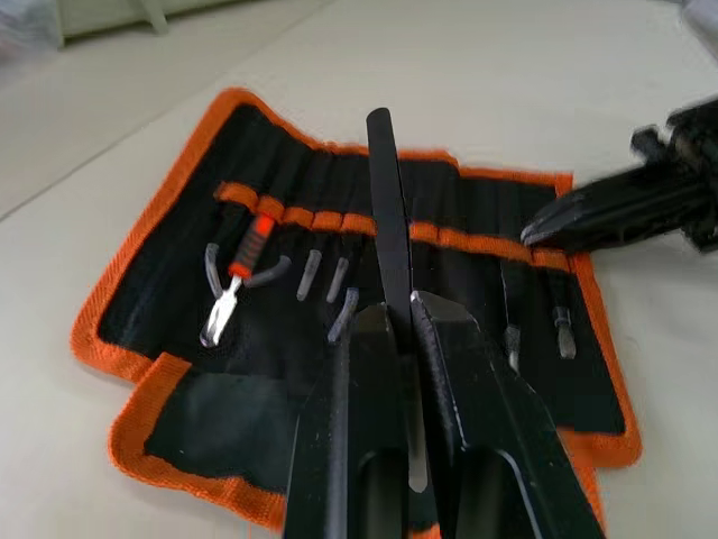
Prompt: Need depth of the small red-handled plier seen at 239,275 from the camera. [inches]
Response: approximately 7.3 in

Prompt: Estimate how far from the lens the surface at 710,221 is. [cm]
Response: approximately 18.9 cm

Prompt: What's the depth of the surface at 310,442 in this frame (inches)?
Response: approximately 2.4 in

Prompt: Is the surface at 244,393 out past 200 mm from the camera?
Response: nope

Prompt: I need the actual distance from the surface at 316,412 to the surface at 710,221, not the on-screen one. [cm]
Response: approximately 20.6 cm

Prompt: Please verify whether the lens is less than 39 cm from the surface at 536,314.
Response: yep

